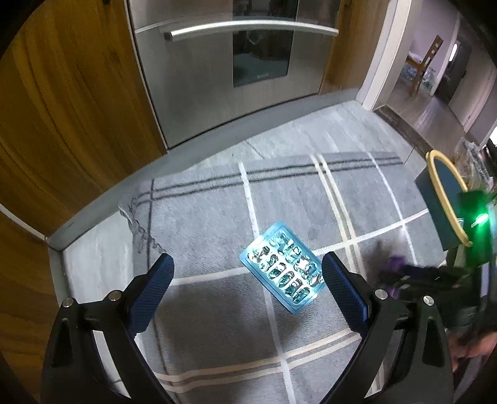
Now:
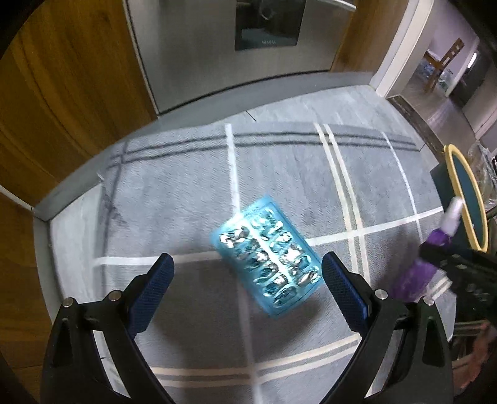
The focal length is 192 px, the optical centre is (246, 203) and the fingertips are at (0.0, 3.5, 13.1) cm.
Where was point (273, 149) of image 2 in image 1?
[279, 182]
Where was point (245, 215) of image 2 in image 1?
[264, 237]
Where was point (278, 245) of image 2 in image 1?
[291, 257]
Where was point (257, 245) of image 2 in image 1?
[276, 259]
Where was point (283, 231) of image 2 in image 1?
[294, 247]
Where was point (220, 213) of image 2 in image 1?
[244, 237]
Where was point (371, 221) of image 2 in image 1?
[362, 230]
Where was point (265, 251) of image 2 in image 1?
[283, 263]
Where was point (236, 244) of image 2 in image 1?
[260, 259]
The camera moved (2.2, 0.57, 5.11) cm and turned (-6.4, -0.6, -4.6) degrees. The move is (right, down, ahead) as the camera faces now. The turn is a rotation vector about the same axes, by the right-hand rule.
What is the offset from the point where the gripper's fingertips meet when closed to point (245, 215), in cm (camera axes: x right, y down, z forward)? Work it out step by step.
In image 1: (264, 237)
Lens distortion: small
With the camera's turn undone = (264, 237) rotated by (6.4, 0.6, 4.6) degrees = (264, 217)
Disparity in x = 264 - 245 = 19 px
Pixels from centre = 264 - 246 = 18 px
Depth = (focal length * move right - pixels from centre * move ahead) / disparity = (192 * 2.2 - 18 * 5.11) / 19 = (422.4 - 91.98) / 19 = 330.42 / 19 = 17.4 cm
Right of the camera = (x - centre x) * depth / focal length = (245 - 246) * 17.4 / 192 = -0.1 cm
Down from the camera = (y - centre y) * depth / focal length = (215 - 203) * 17.4 / 192 = 1.1 cm
Offset = (right, down, depth) - fingertips = (-0.1, 1.1, 17.4) - (0.0, 3.5, 13.1) = (-0.1, -2.4, 4.3) cm
Would the fingertips close on that exact spot? no
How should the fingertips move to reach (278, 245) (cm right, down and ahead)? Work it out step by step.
In image 1: (291, 257)
Lens distortion: too large to triangulate
Depth by eye ~ 16.2 cm
Right of the camera = (x - centre x) * depth / focal length = (278 - 246) * 16.2 / 192 = 2.7 cm
Down from the camera = (y - centre y) * depth / focal length = (245 - 203) * 16.2 / 192 = 3.5 cm
Offset = (right, down, depth) - fingertips = (2.7, 3.5, 16.2) - (0.0, 3.5, 13.1) = (2.7, 0.0, 3.1) cm
Would the fingertips close on that exact spot? no
